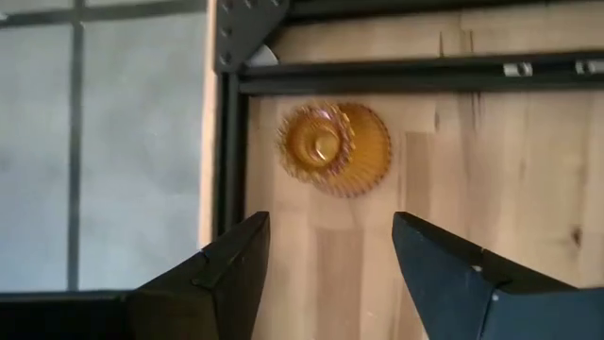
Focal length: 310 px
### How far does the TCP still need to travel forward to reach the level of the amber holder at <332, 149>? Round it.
About 5 cm.

